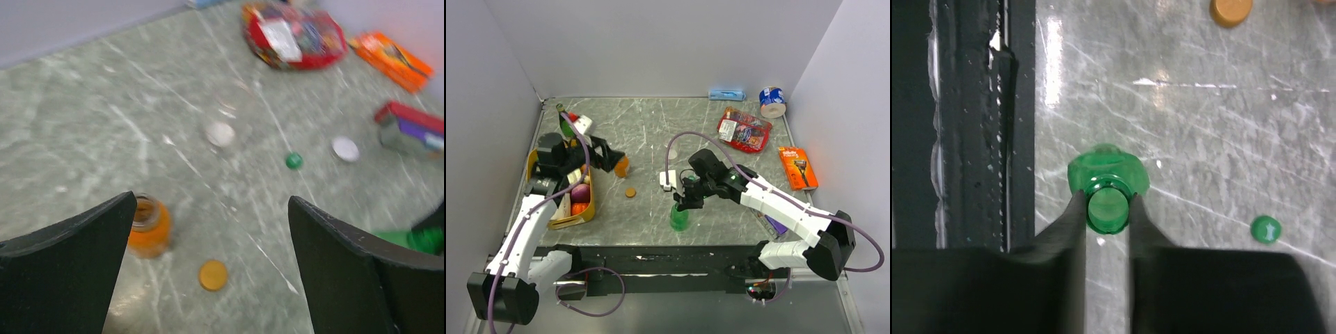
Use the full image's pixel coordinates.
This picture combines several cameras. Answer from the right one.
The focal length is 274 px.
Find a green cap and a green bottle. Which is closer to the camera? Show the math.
Green cap: at (1266, 229), depth ≈ 29.4 cm
Green bottle: at (1108, 182), depth ≈ 15.0 cm
Depths: 15.0 < 29.4
Closer to the camera: green bottle
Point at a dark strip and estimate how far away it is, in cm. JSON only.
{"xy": [969, 125], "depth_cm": 28.5}
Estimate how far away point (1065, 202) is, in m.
0.298
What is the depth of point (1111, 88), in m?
0.286
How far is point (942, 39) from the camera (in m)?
0.275
